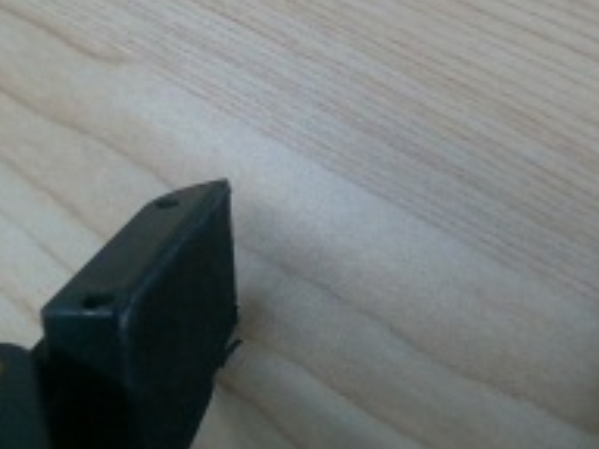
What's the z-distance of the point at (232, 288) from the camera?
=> 106 millimeters.
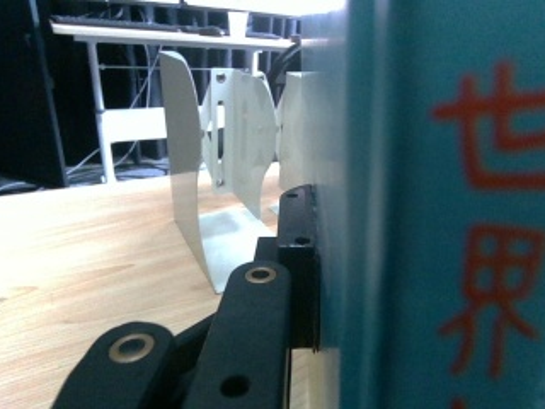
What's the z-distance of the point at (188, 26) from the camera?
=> 1706 millimeters.
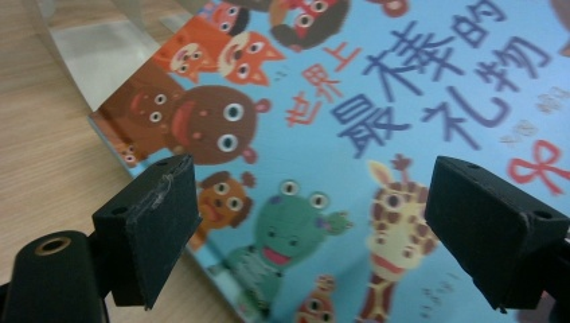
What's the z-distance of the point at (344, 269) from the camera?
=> 135 millimeters.
